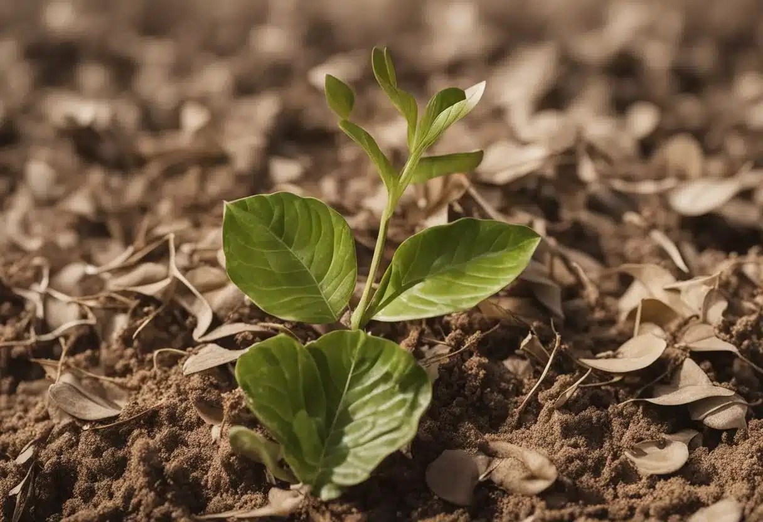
Prompt: From where this photo was taken, how far away is the leaf midrib near (x=301, y=263)? Use cm. Roughly is fine.
Response: 31cm.

Prompt: Would you say the green leaf near (x=335, y=404) sits under 20cm away from the camera? Return a boolean.
Response: False

Prompt: Camera distance of the dry stick near (x=540, y=378)? Use cm. Roughly is fine.
Response: 33cm.

